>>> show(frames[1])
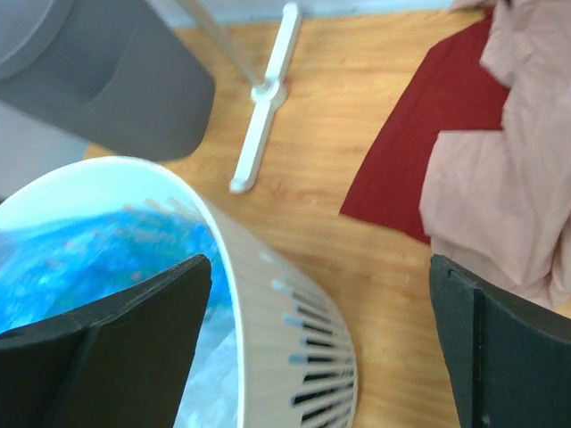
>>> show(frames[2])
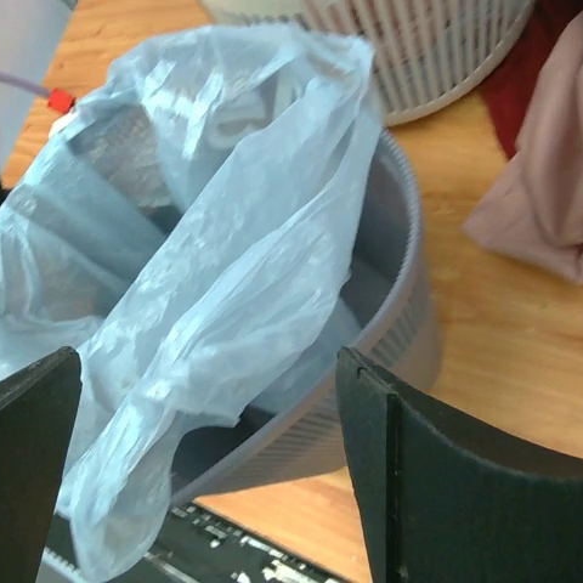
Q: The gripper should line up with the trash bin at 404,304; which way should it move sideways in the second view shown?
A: Right
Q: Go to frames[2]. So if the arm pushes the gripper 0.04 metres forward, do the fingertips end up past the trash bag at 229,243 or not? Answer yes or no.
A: No
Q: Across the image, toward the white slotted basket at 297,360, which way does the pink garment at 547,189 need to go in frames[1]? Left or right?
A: Left
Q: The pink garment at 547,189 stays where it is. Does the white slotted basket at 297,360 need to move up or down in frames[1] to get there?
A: Up
